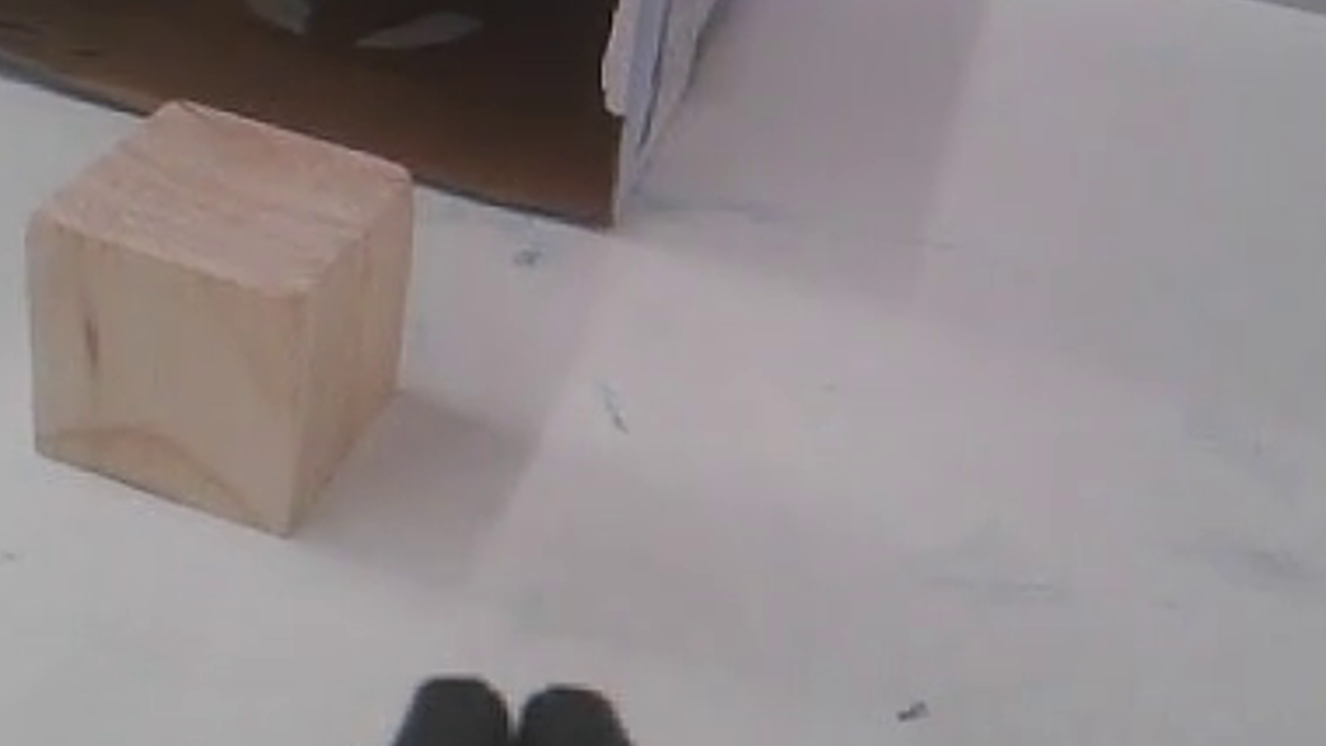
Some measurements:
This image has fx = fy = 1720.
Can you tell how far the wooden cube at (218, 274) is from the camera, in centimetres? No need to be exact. 33 centimetres
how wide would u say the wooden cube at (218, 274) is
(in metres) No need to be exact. 0.09 metres
